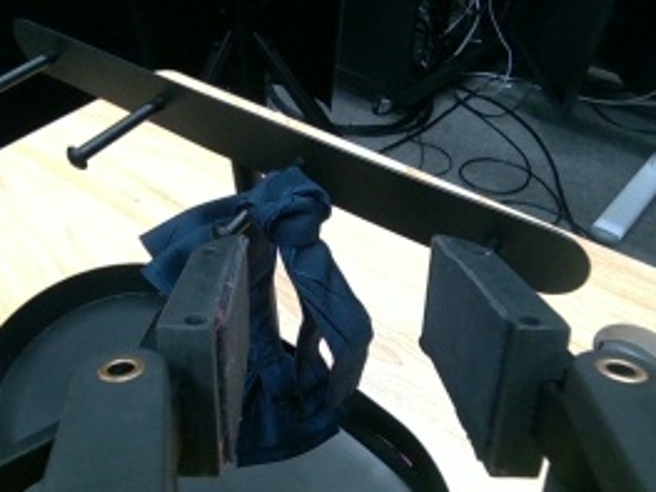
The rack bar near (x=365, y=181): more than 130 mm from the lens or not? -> yes
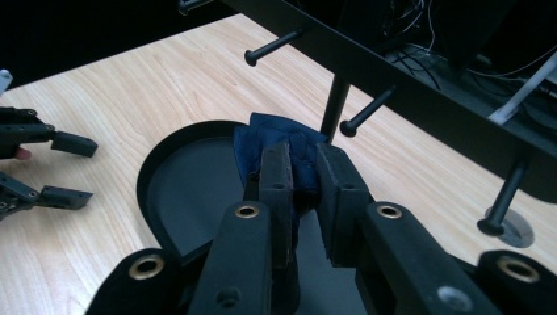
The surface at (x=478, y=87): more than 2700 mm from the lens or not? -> no
